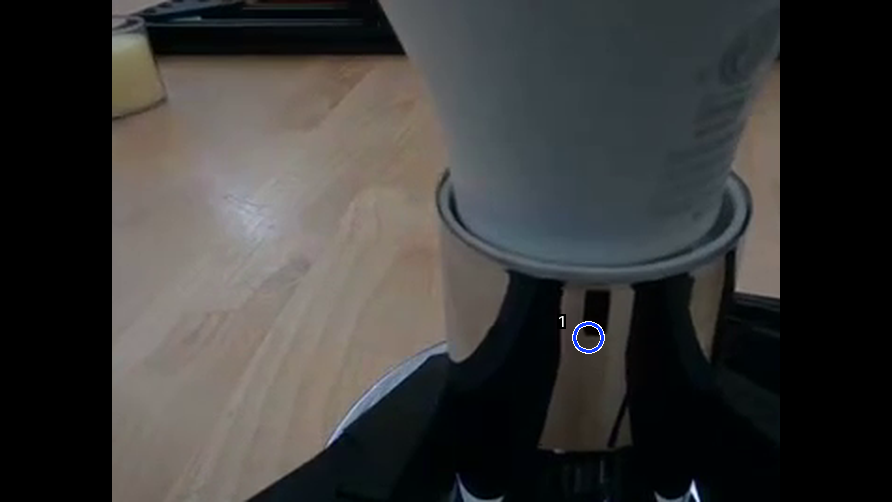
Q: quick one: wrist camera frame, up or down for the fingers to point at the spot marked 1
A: Up.
